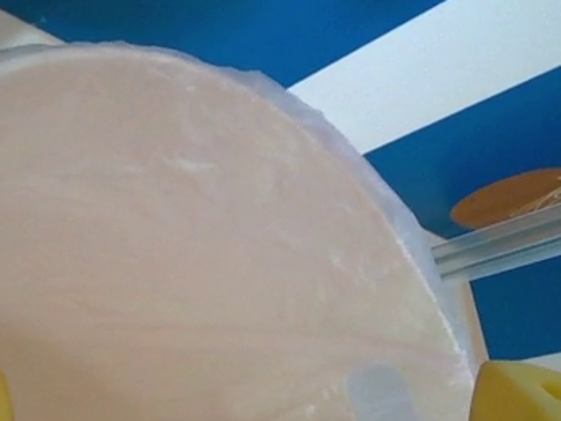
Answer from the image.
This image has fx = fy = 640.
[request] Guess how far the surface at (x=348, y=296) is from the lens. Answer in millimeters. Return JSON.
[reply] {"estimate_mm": 260}
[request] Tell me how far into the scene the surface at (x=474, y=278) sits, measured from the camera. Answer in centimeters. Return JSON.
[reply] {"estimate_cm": 77.0}
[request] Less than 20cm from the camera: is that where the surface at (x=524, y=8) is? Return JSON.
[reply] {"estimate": false}
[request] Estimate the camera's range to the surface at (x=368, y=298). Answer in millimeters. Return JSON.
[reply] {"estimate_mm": 259}
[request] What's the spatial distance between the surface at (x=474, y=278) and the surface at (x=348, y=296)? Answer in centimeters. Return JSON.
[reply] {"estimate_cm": 54.8}
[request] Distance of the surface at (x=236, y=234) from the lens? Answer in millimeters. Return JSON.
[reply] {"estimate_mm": 253}
